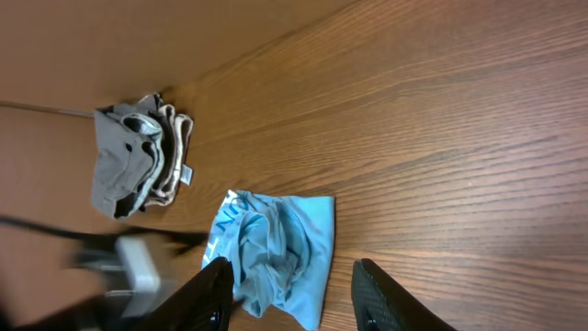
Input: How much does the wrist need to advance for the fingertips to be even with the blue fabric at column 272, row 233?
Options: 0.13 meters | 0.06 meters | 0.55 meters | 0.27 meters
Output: 0.27 meters
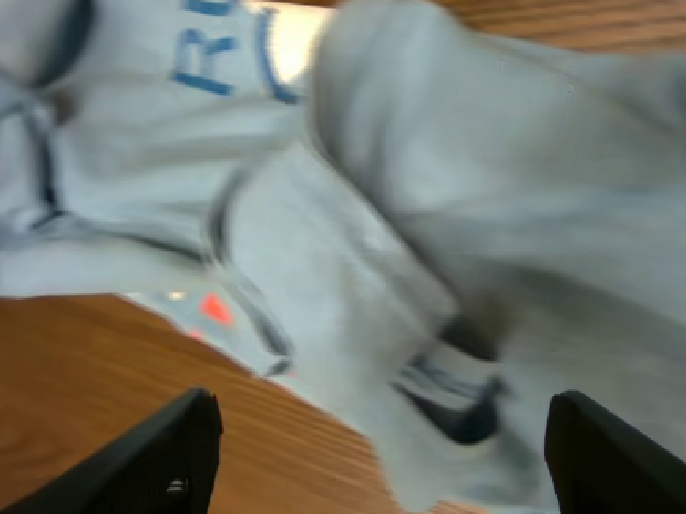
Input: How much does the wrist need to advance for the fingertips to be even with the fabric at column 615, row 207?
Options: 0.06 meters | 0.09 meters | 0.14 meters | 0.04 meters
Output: 0.09 meters
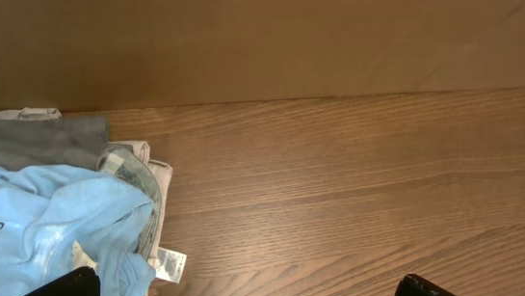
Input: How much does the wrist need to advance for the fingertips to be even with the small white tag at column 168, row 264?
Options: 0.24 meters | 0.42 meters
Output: 0.24 meters
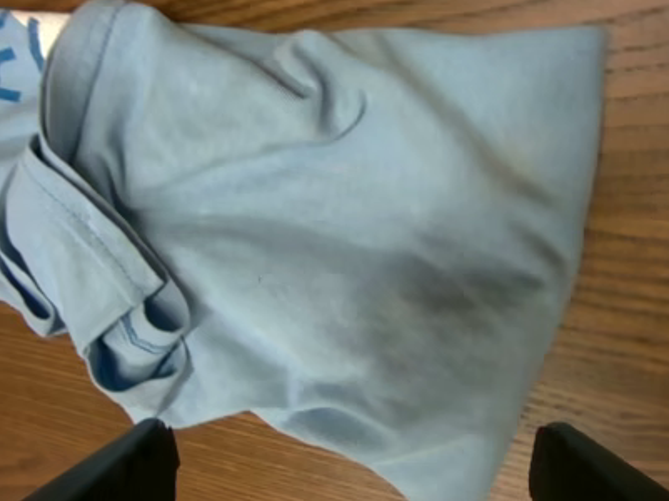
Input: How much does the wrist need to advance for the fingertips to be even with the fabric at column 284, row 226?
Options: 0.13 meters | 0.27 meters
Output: 0.13 meters
